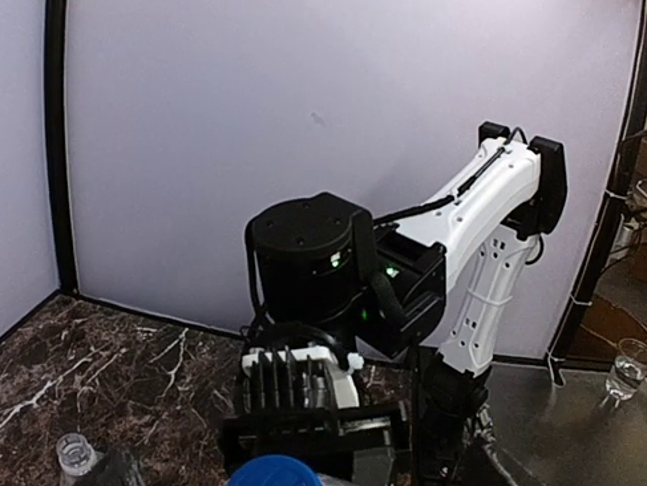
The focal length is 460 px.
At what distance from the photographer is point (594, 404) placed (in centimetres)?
71.1

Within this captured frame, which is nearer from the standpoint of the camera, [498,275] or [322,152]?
[498,275]

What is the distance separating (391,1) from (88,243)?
74.1 cm

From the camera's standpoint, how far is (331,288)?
0.829 feet

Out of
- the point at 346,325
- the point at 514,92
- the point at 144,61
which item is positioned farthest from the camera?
the point at 144,61

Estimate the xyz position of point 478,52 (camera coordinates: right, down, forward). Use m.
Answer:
(0.238, -0.283, 0.620)

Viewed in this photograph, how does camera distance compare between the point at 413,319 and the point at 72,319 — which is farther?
the point at 72,319

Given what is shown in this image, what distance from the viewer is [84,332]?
28.87 inches

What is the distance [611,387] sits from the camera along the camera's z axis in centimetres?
73.8

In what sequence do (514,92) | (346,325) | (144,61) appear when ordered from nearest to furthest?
1. (346,325)
2. (514,92)
3. (144,61)

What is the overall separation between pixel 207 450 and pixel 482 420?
1.338ft

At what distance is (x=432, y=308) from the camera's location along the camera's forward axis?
316 mm

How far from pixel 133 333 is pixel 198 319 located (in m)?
0.160

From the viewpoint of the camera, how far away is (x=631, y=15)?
548 mm

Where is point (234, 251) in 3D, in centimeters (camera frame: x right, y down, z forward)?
(-16.1, 1.6, 81.5)

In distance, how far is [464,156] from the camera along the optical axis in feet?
2.255

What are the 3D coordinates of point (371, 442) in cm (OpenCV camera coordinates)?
(2.4, 9.6, 20.4)

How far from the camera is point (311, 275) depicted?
0.799 ft

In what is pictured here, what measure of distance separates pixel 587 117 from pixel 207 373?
73.7 cm

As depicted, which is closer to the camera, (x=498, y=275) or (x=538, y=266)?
(x=498, y=275)

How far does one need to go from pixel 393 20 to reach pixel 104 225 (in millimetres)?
659

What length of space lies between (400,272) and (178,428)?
1.442ft

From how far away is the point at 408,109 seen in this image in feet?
2.205
